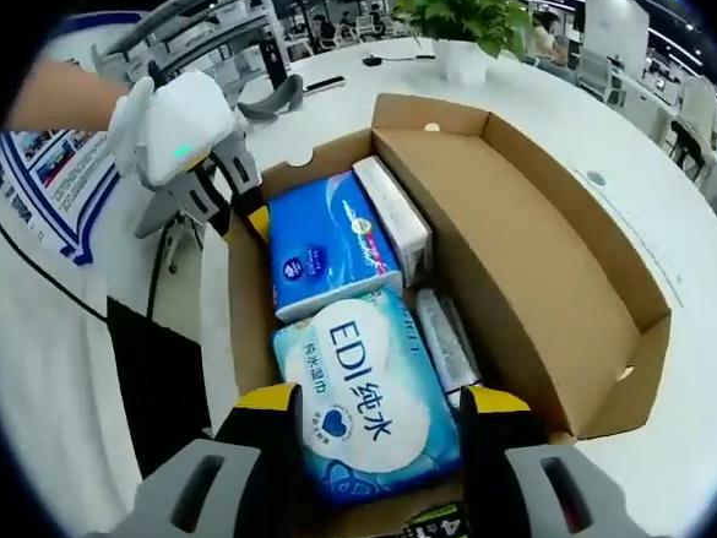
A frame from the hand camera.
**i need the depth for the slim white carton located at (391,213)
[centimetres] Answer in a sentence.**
The slim white carton located at (391,213) sits 19.5 centimetres from the camera.

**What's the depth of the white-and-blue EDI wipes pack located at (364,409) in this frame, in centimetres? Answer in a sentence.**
Measured from the camera, the white-and-blue EDI wipes pack located at (364,409) is 12.8 centimetres away.

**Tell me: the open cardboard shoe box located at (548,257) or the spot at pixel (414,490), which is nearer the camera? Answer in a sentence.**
In the depth comparison of the open cardboard shoe box located at (548,257) and the spot at pixel (414,490), the closer one is the spot at pixel (414,490).

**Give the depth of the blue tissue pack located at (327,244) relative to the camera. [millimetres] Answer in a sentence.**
In this image, the depth of the blue tissue pack located at (327,244) is roughly 198 millimetres.

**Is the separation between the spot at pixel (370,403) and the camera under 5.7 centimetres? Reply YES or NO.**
NO

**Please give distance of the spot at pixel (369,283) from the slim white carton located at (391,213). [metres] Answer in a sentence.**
The slim white carton located at (391,213) lies at a distance from the spot at pixel (369,283) of about 0.058 metres.

